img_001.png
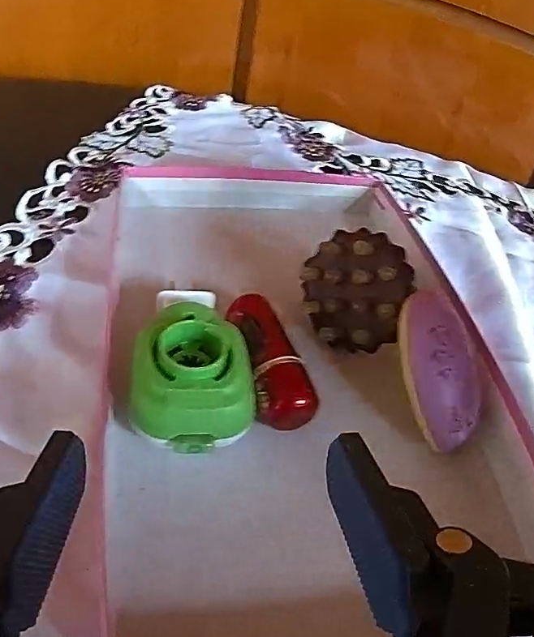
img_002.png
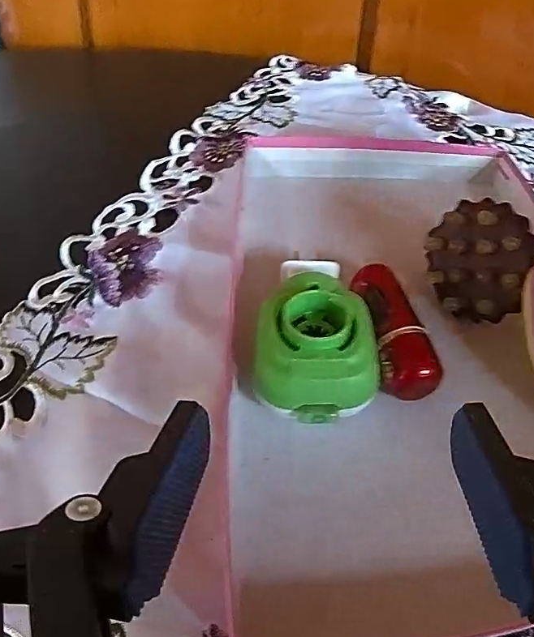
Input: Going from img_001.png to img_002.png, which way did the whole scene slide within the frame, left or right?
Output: right
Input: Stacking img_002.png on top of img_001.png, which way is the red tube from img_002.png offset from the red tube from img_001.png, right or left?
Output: right
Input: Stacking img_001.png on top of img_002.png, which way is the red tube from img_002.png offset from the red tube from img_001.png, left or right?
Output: right
